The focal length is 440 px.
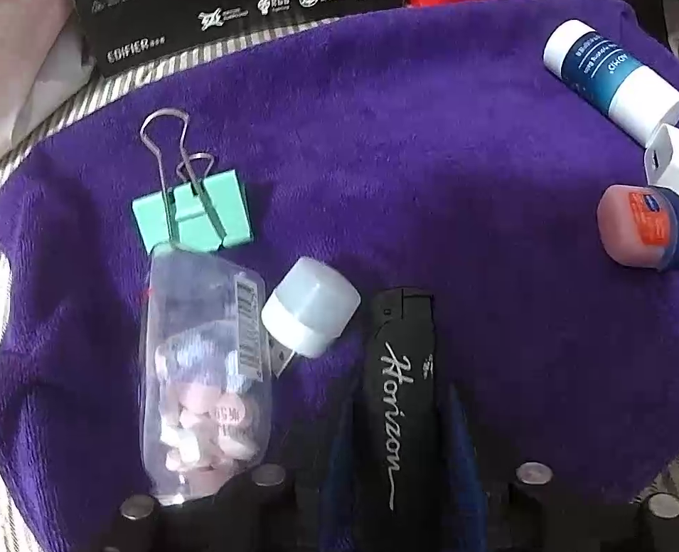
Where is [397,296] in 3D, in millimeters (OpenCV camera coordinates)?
(17, 6, 131)

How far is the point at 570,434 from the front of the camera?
0.376 feet

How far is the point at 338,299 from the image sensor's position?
0.405 feet

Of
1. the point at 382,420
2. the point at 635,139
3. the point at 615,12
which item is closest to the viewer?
the point at 382,420

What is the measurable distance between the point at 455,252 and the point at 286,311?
6.6 cm

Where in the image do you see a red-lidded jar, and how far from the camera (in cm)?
(645,228), 12.8 cm

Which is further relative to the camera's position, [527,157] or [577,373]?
[527,157]

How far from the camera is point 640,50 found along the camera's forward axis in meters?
0.19

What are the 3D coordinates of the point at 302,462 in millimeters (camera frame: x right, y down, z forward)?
(-9, 39, 86)

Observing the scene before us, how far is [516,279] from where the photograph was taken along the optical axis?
0.14 meters

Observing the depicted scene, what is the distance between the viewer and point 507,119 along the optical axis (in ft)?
0.60

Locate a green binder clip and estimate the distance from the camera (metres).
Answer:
(193, 211), 0.149 metres

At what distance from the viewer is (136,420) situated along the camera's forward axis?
12.7 centimetres

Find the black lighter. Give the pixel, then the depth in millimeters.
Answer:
(399, 419), 112 millimeters

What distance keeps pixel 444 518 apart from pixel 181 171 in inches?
6.48

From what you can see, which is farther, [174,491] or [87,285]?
[87,285]

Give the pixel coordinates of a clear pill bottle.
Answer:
[204,377]

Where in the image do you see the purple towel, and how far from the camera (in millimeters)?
[427,157], 174 millimeters

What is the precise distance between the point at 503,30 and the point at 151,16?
0.679 feet

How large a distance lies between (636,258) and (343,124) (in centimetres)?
13.4

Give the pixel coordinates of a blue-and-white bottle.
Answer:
[612,82]

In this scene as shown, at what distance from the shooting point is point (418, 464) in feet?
0.35

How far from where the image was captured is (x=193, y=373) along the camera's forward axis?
106mm
